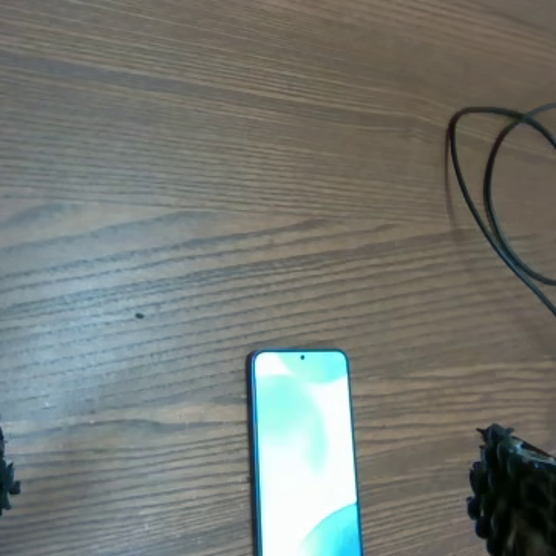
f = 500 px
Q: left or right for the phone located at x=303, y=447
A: right
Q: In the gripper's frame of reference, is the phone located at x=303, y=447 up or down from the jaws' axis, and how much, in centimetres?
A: 16.3 down
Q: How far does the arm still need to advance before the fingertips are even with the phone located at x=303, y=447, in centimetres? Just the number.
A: 16.8
